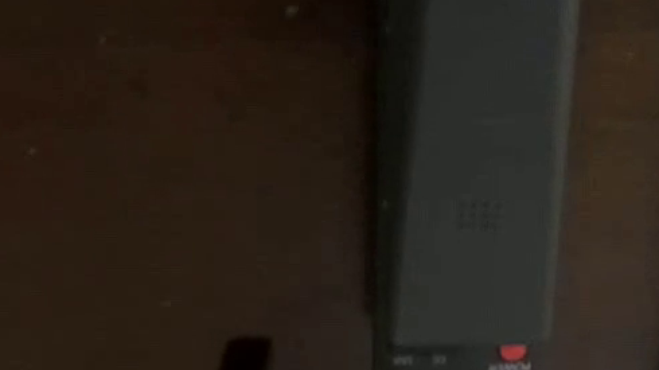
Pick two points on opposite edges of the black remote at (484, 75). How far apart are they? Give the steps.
True size ~ 5.1 cm
Edge pixels: (374, 72), (572, 78)
Apparent size = sqrt((572 - 374)**2 + (78 - 72)**2) = 198 px
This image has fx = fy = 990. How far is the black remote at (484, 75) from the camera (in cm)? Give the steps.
Distance from the camera = focal length * true size / apparent size = 990 * 5.1 / 198 = 25.5 cm
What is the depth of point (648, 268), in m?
0.310
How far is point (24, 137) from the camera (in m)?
0.282
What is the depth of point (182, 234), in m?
0.298
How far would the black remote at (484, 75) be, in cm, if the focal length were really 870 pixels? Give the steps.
Distance from the camera = focal length * true size / apparent size = 870 * 5.1 / 198 = 22.4 cm
